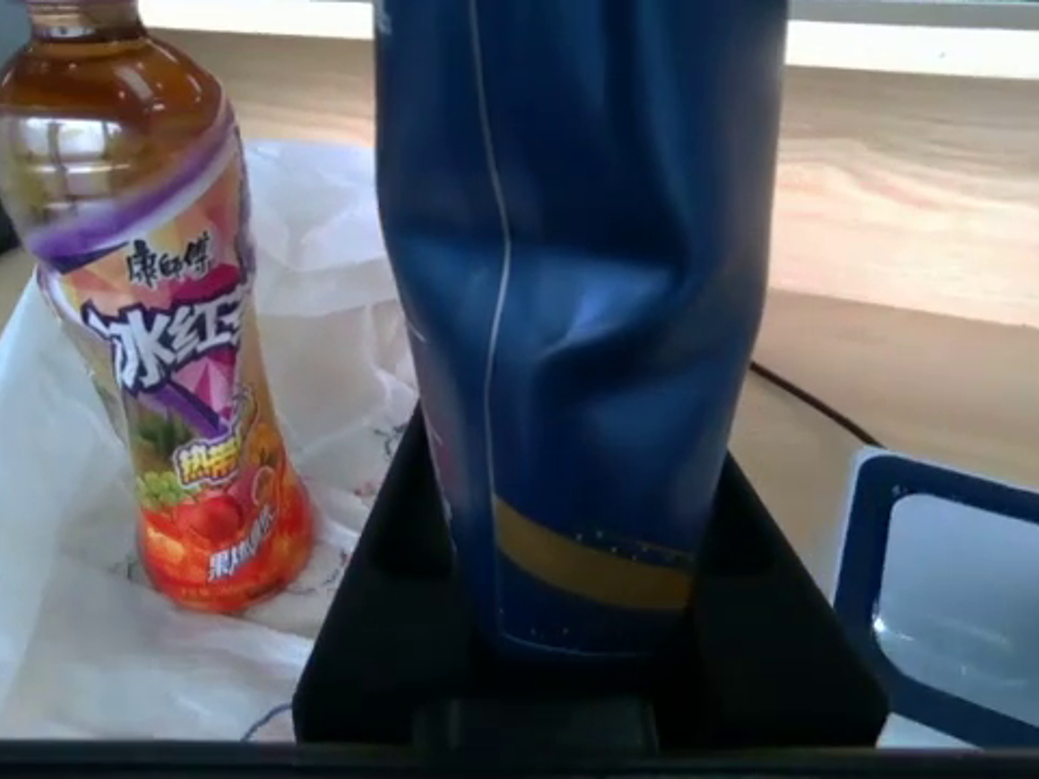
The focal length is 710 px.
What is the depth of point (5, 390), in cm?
24.9
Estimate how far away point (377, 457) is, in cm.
33.6
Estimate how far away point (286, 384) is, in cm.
36.5
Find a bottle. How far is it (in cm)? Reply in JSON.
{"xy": [107, 122], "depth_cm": 17.1}
